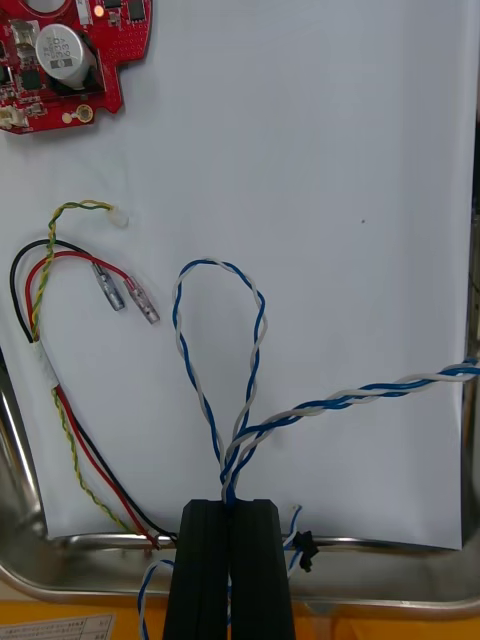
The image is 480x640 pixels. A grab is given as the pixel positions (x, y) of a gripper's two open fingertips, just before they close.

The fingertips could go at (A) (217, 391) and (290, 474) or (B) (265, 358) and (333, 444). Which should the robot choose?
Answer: A

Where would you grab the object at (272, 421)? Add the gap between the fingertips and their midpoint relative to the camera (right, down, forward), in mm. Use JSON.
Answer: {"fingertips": [[233, 400], [285, 460]], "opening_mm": 37, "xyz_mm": [12, 49, 172]}

